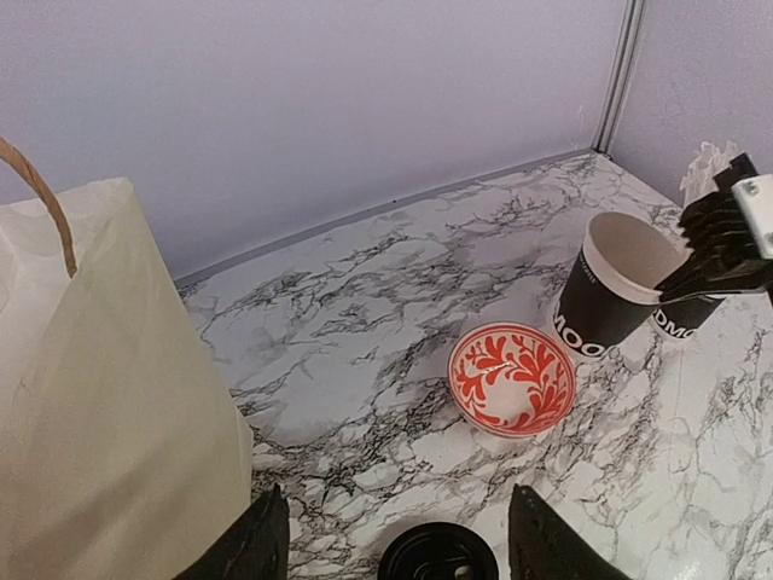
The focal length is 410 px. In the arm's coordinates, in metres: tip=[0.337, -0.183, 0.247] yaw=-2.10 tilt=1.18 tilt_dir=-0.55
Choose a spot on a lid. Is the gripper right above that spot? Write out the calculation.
Lid: at (439, 550)
Where the gripper would land: (391, 577)
Gap right in the picture: about 0.037 m
Gap up in the picture: about 0.019 m
Picture right, in the arm's axes = (cos(yaw), sin(yaw)) = (cos(-2.10), sin(-2.10)) = (-0.505, -0.863)
Picture up, in the arm's axes = (-sin(yaw), cos(yaw)) = (0.863, -0.505)
Move = gap right * picture right + gap up * picture up = 0.037 * (-0.505, -0.863) + 0.019 * (0.863, -0.505) = (-0.002, -0.042) m
New position = tip + move = (0.337, -0.183) + (-0.002, -0.042) = (0.335, -0.225) m
Length of the move = sqrt((-0.002)^2 + (-0.042)^2) = 0.042 m
Lined up (within 0.02 m)? 0.042 >= 0.02, so no
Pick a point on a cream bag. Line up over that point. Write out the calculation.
Cream bag: at (127, 440)
Where the gripper would land: (391, 577)
Gap right in the picture: about -0.111 m
Gap up in the picture: about 0.027 m
Picture right, in the arm's axes = (cos(yaw), sin(yaw)) = (cos(-2.10), sin(-2.10)) = (-0.505, -0.863)
Picture up, in the arm's axes = (-sin(yaw), cos(yaw)) = (0.863, -0.505)
Move = gap right * picture right + gap up * picture up = -0.111 * (-0.505, -0.863) + 0.027 * (0.863, -0.505) = (0.079, 0.082) m
New position = tip + move = (0.337, -0.183) + (0.079, 0.082) = (0.416, -0.101) m
Length of the move = sqrt(0.079^2 + 0.082^2) = 0.114 m
Lined up before the move (within 0.02 m)? 0.114 >= 0.02, so no
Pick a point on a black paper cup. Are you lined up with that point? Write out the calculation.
Black paper cup: at (610, 295)
Where the gripper would land: (391, 577)
Gap right in the picture: about 0.155 m
Gap up in the picture: about 0.155 m
Picture right, in the arm's axes = (cos(yaw), sin(yaw)) = (cos(-2.10), sin(-2.10)) = (-0.505, -0.863)
Picture up, in the arm's axes = (-sin(yaw), cos(yaw)) = (0.863, -0.505)
Move = gap right * picture right + gap up * picture up = 0.155 * (-0.505, -0.863) + 0.155 * (0.863, -0.505) = (0.055, -0.212) m
New position = tip + move = (0.337, -0.183) + (0.055, -0.212) = (0.392, -0.395) m
Length of the move = sqrt(0.055^2 + (-0.212)^2) = 0.219 m
Lined up (within 0.02 m)? 0.219 >= 0.02, so no
